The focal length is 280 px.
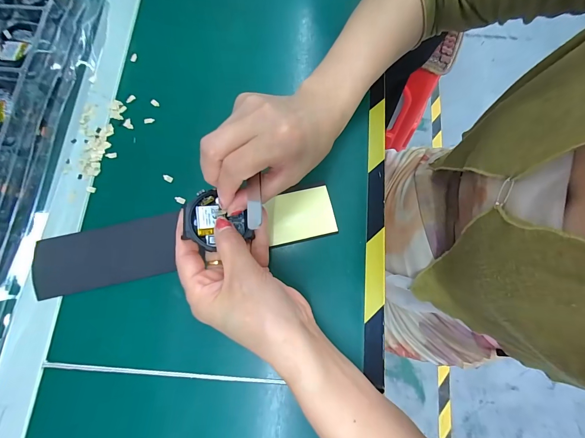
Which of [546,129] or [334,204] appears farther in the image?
[334,204]

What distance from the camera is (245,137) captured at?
188 mm

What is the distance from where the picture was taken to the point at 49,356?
10.14 inches

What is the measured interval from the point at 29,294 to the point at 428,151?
0.554 m

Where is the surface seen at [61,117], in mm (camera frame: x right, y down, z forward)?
(-250, -110, 311)

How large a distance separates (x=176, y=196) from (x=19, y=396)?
8.44 inches

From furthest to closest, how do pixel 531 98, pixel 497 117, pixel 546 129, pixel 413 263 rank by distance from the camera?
pixel 413 263 → pixel 497 117 → pixel 531 98 → pixel 546 129

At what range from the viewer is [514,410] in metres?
0.915

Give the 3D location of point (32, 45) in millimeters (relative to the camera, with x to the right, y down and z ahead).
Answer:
(-251, -169, 278)

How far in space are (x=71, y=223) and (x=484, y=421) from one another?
1.232 meters

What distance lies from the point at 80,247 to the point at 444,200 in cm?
40.7

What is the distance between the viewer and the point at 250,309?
7.04 inches

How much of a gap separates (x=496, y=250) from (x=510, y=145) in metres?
0.083

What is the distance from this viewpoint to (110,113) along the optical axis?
0.314 meters

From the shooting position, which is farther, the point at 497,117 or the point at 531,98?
the point at 497,117

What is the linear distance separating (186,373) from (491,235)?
28.0 centimetres

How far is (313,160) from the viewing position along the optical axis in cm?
22.0

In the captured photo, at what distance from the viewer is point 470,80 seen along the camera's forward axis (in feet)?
3.391

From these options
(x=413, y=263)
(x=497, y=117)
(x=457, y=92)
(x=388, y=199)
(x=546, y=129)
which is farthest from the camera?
(x=457, y=92)

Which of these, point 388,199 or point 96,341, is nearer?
point 96,341

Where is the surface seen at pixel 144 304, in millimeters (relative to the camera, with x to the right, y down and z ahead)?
(-137, 79, 268)

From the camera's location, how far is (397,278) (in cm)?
37.3

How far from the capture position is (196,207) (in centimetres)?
21.9
